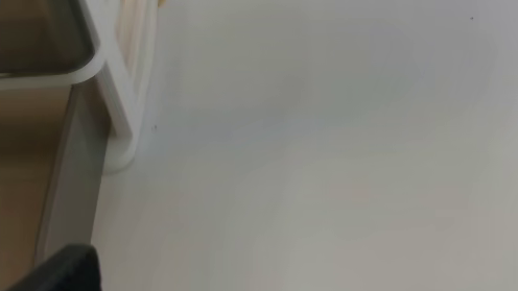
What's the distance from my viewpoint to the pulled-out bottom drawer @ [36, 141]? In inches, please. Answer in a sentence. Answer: The pulled-out bottom drawer @ [36, 141] appears at a camera distance of 18 inches.
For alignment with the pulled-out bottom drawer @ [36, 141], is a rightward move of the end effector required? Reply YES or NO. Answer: NO
